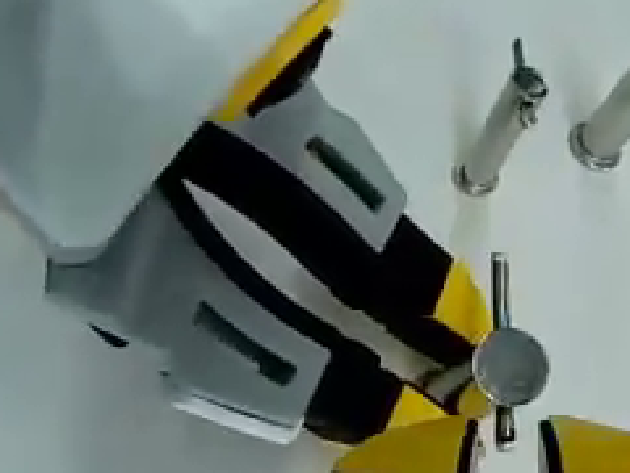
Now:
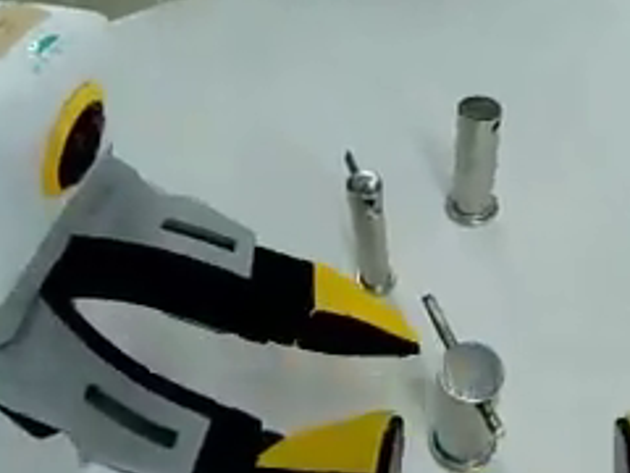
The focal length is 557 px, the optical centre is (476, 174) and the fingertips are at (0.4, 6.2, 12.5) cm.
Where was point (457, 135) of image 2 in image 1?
[628, 73]
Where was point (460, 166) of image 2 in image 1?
[611, 105]
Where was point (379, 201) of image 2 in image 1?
[535, 108]
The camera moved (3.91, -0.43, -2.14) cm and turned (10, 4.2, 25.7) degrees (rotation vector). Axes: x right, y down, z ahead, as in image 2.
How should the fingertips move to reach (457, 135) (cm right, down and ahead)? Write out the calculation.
Same point in image 1: (628, 73)
Lens distortion: small
Without the rotation = (628, 73) rotated by (-10, -4.2, -25.7) degrees = (548, 124)
Disparity in x = 548 − 457 = 91 px
Pixels from centre = 548 − 476 = 72 px
Depth = (focal length × move right − pixels from centre × move ahead) ÷ disparity = (557 × 3.91 − 72 × (-2.14)) ÷ 91 = (2177.87 − (-154.08)) ÷ 91 = 2331.95 ÷ 91 = 25.6 cm
Right of the camera = (x − centre x) × depth ÷ focal length = (457 − 476) × 25.6 ÷ 557 = -0.9 cm
Down from the camera = (y − centre y) × depth ÷ focal length = (135 − 174) × 25.6 ÷ 557 = -1.8 cm
Offset = (right, down, depth) − fingertips = (-0.9, -1.8, 25.6) − (0.4, 6.2, 12.5) = (-1.3, -8.0, 13.1) cm
Is that point where the fingertips would close? no
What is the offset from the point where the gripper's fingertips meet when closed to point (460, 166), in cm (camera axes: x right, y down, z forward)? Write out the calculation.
Same point in image 1: (611, 105)
Lens distortion: small
Without the rotation = (611, 105) rotated by (-10, -4.2, -25.7) degrees = (547, 158)
Disparity in x = 547 − 460 = 87 px
Pixels from centre = 547 − 476 = 71 px
Depth = (focal length × move right − pixels from centre × move ahead) ÷ disparity = (557 × 3.91 − 71 × (-2.14)) ÷ 87 = (2177.87 − (-151.94)) ÷ 87 = 2329.81 ÷ 87 = 26.8 cm
Right of the camera = (x − centre x) × depth ÷ focal length = (460 − 476) × 26.8 ÷ 557 = -0.8 cm
Down from the camera = (y − centre y) × depth ÷ focal length = (166 − 174) × 26.8 ÷ 557 = -0.4 cm
Offset = (right, down, depth) − fingertips = (-0.8, -0.4, 26.8) − (0.4, 6.2, 12.5) = (-1.2, -6.6, 14.3) cm
Is that point where the fingertips would close? no
